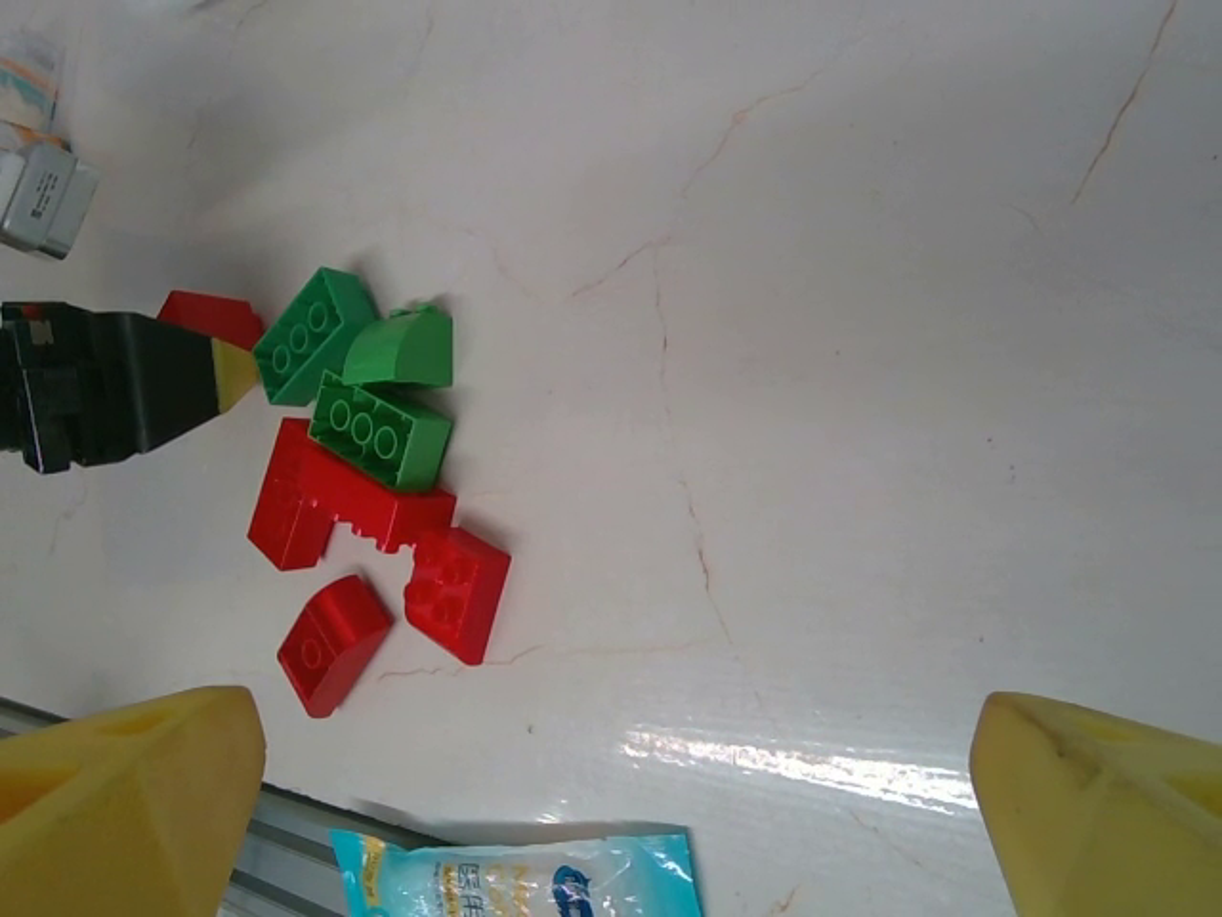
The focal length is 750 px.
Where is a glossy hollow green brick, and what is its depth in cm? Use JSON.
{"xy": [312, 339], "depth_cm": 33.1}
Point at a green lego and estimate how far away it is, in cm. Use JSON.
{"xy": [405, 348], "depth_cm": 29.1}
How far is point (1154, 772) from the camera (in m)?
0.070
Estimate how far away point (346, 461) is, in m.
0.310
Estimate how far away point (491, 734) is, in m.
0.296
